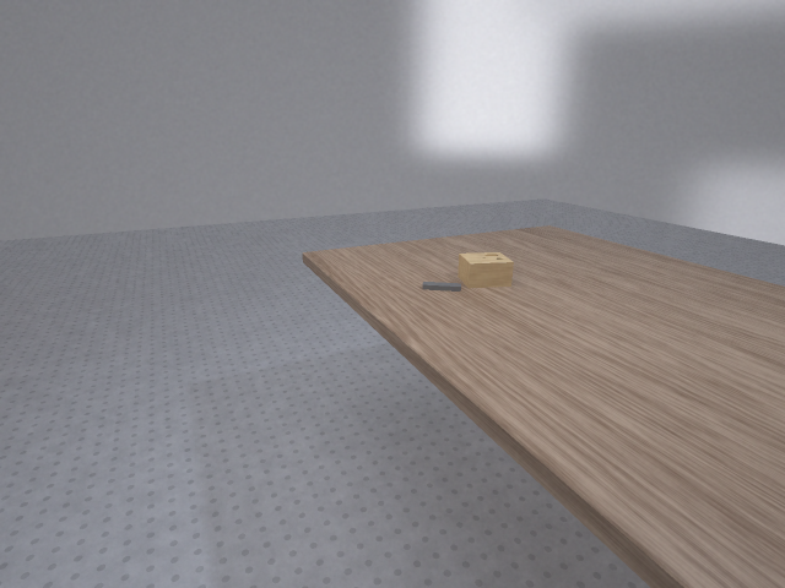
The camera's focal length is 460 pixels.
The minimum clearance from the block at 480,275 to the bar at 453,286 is 16 millimeters.
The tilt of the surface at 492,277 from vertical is 0 deg.
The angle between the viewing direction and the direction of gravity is 70 deg.
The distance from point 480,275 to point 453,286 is 64 millimeters.
